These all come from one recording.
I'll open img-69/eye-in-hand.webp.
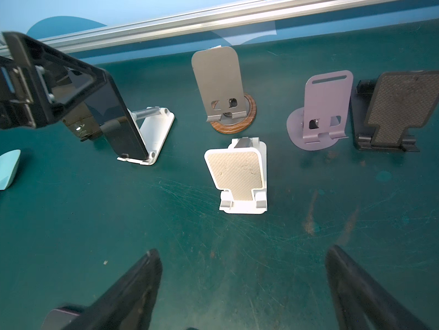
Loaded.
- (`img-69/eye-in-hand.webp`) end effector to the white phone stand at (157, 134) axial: 27.6 centimetres
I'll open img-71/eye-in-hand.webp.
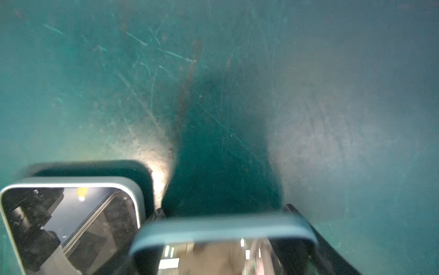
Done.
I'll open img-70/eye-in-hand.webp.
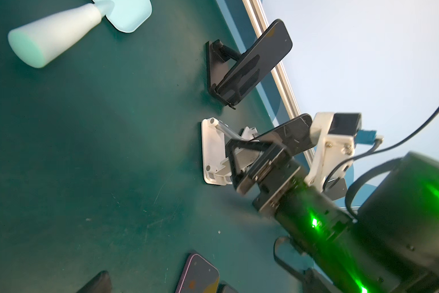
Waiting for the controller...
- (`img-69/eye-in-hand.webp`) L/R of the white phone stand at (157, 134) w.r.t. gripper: left
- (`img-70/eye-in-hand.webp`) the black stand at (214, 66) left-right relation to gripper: right
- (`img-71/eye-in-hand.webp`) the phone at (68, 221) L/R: left
